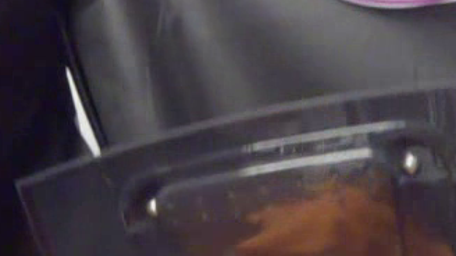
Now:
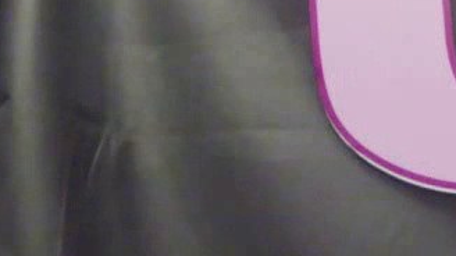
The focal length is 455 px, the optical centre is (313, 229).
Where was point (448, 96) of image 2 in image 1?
out of view
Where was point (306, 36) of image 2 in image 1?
out of view
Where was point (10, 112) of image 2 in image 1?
[99, 5]
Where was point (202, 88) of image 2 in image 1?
out of view
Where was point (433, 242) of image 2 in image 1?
[394, 43]
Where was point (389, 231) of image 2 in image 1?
[363, 40]
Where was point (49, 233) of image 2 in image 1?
[140, 66]
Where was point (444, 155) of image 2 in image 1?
out of view
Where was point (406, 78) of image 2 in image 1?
out of view
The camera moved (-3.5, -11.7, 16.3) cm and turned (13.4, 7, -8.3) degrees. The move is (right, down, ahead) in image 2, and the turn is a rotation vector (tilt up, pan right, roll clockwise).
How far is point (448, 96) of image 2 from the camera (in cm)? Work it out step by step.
Same point in image 1: out of view, so can't triangulate
Depth: about 29.9 cm
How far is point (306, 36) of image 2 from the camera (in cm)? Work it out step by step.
Same point in image 1: out of view, so can't triangulate
Depth: about 31.2 cm
